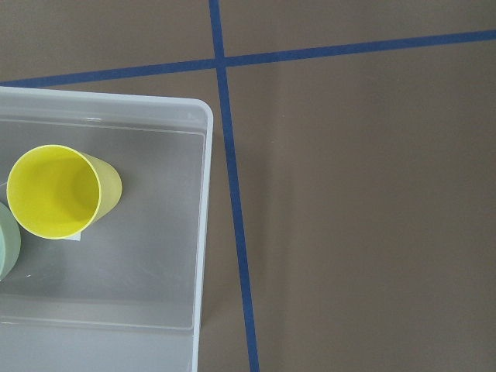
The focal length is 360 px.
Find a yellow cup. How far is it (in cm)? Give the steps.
Location: (57, 192)
Opposite edges: (44, 238), (78, 151)
Size in the image = sqrt((78 - 44)**2 + (238 - 151)**2) = 93 px
Real size ~ 8.5 cm
Depth = focal length * real size / size in the image = 360 * 8.5 / 93 = 32.9 cm
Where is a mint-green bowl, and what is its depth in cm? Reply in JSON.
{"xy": [5, 239], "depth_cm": 34.5}
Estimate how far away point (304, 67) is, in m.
0.369
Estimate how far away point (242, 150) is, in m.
0.373
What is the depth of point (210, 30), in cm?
36.6
